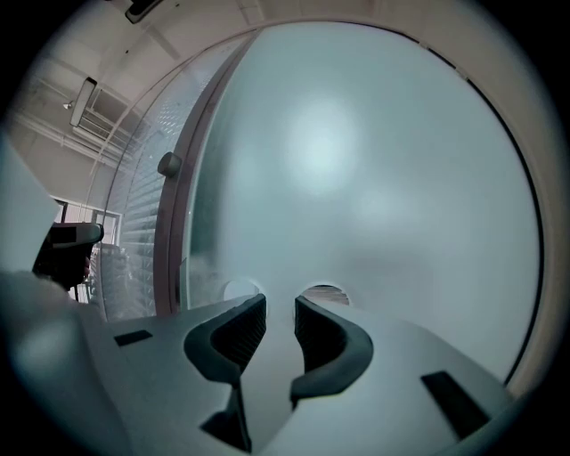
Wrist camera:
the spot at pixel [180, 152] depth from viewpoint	140 millimeters
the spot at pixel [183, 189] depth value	132 millimeters
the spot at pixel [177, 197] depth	131 millimeters
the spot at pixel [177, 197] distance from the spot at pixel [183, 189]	11 millimeters
